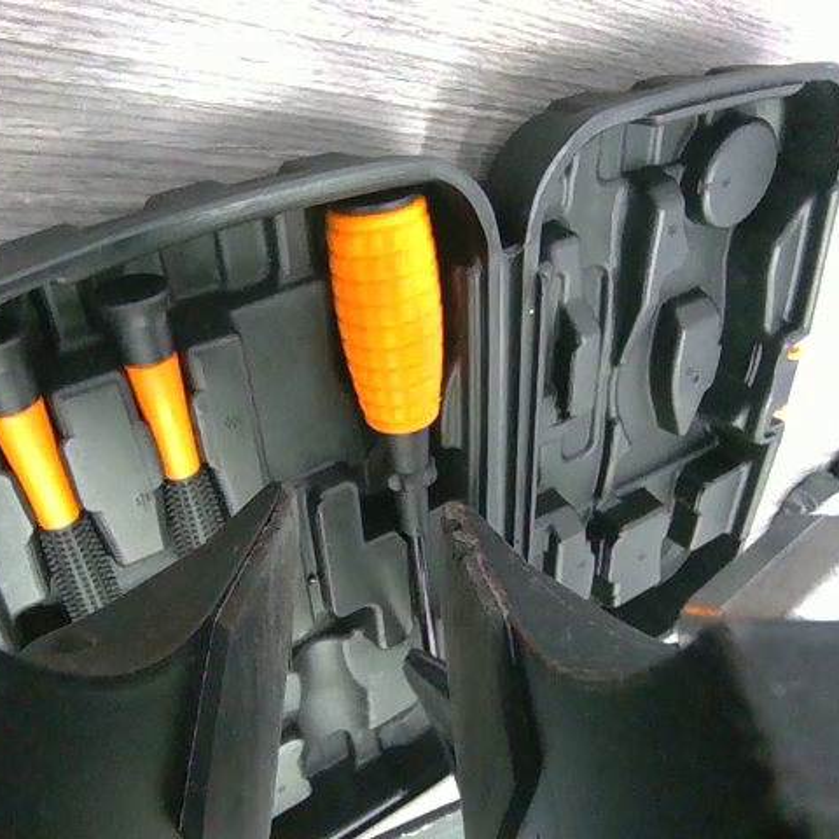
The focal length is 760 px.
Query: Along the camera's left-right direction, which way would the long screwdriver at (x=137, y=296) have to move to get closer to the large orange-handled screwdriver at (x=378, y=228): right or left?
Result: right
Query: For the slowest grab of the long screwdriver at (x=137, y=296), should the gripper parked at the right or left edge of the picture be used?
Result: right
